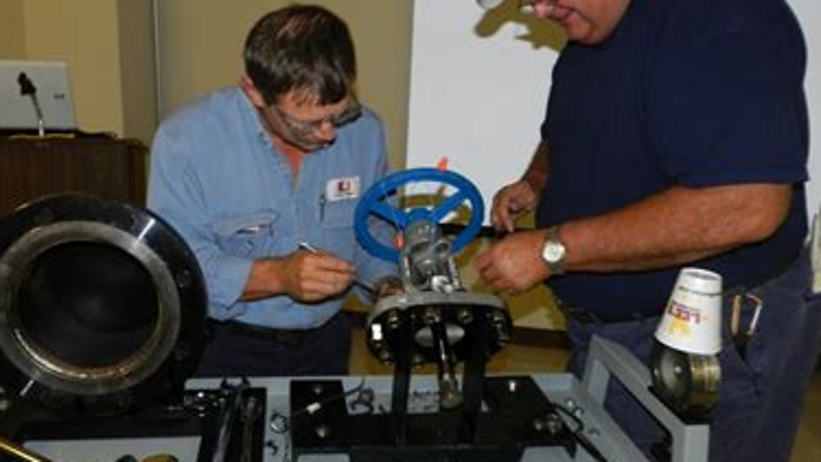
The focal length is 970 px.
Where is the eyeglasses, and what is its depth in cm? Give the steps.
Position in the image: (318, 123)
Edges: (283, 121), (362, 112)
Size in the image = √((362 - 283)² + (121 - 112)²) = 80 px
Actual size ≈ 13.2 cm
Distance from the camera = focal length · actual size / size in the image = 970 · 13.2 / 80 = 160.1 cm
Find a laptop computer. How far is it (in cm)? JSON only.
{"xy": [14, 95], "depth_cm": 288.1}
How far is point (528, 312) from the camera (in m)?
3.458
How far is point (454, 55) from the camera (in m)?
2.704
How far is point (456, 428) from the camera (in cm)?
138.4
